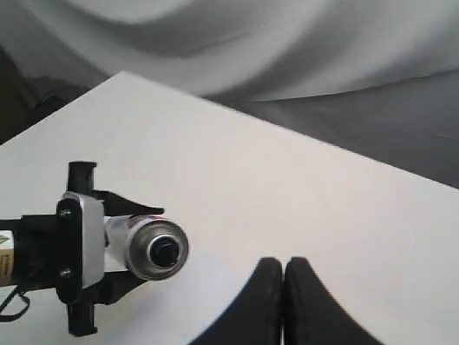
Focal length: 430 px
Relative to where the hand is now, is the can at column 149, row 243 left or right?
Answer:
left
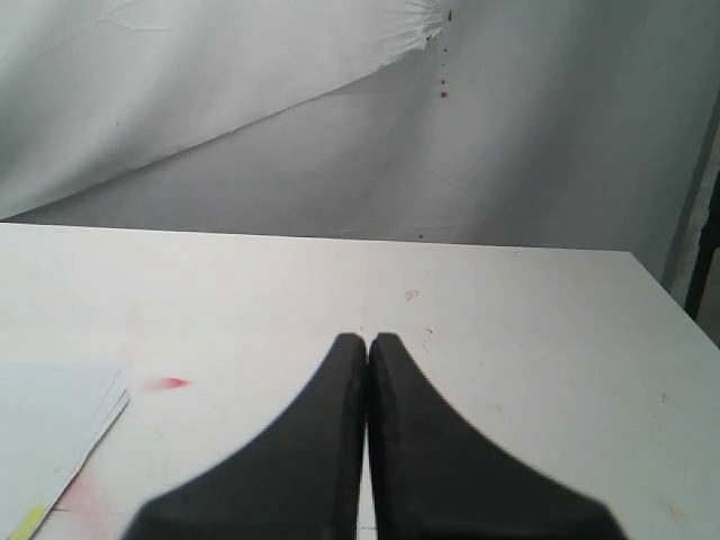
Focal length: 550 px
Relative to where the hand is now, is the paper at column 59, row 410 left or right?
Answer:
left
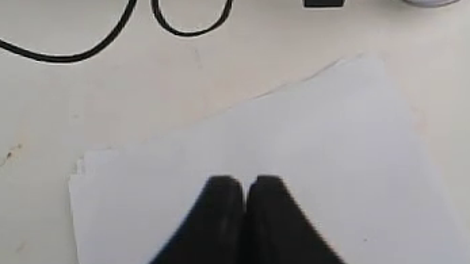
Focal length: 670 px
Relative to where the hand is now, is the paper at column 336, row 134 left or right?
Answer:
right
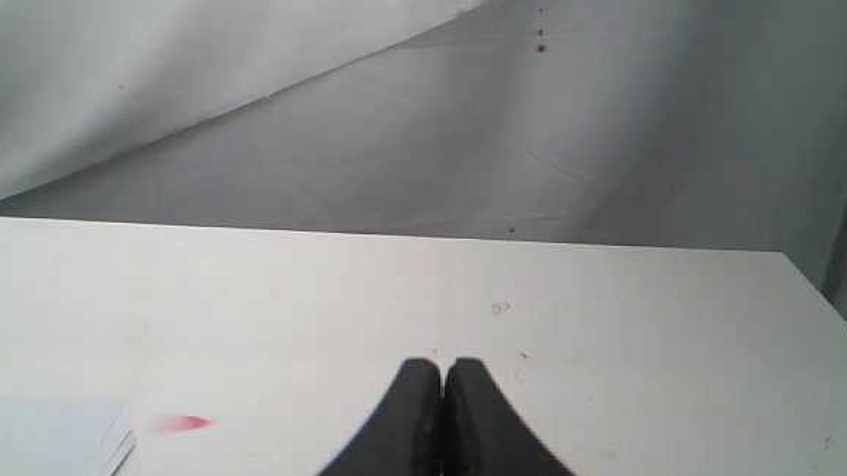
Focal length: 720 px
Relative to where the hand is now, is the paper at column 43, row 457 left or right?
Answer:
left
